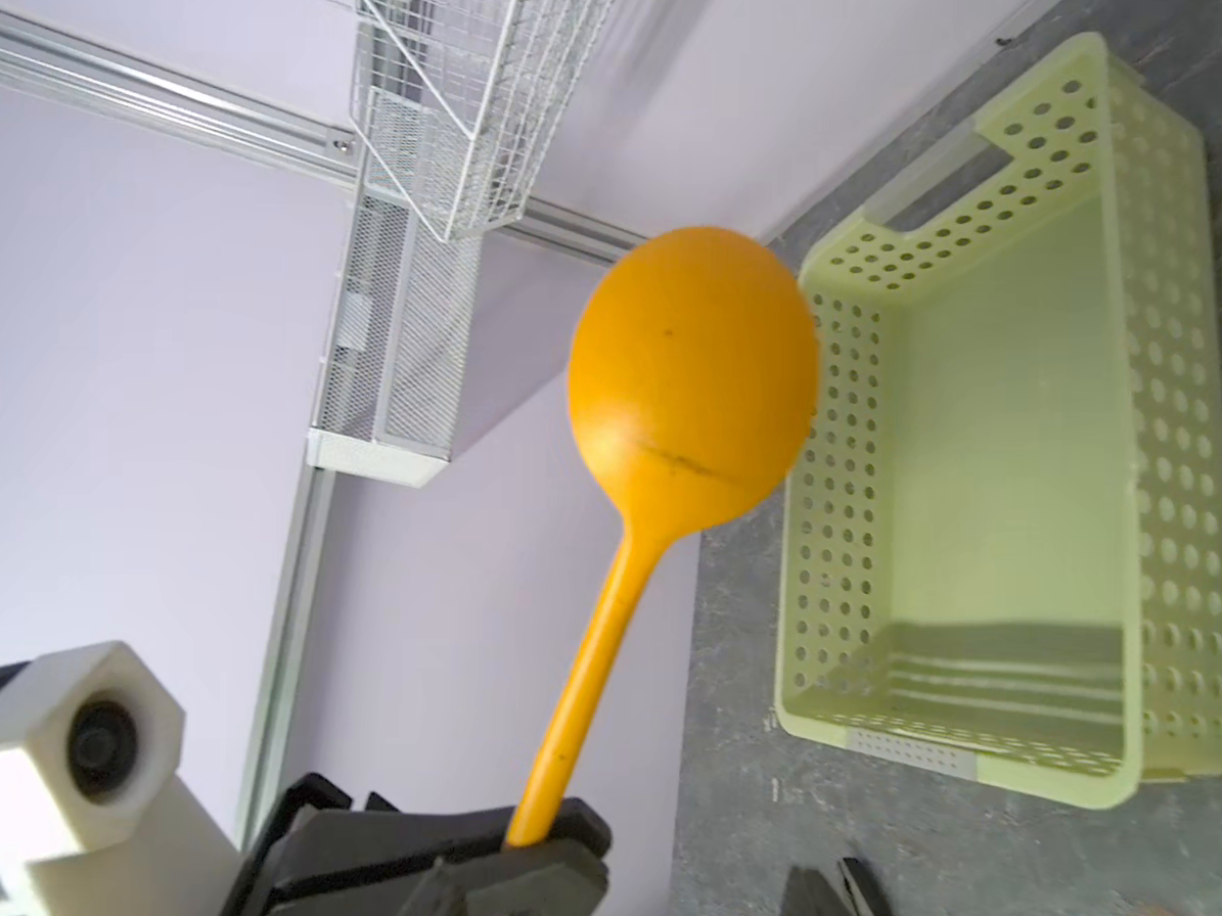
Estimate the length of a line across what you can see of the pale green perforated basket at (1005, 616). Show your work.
Actual size ≈ 29.3 cm
Edges: (972, 119), (1015, 789)
Size in the image = √((1015 - 972)² + (789 - 119)²) = 671 px
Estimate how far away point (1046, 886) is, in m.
0.34
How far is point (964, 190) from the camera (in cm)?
41.8
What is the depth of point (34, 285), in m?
0.58
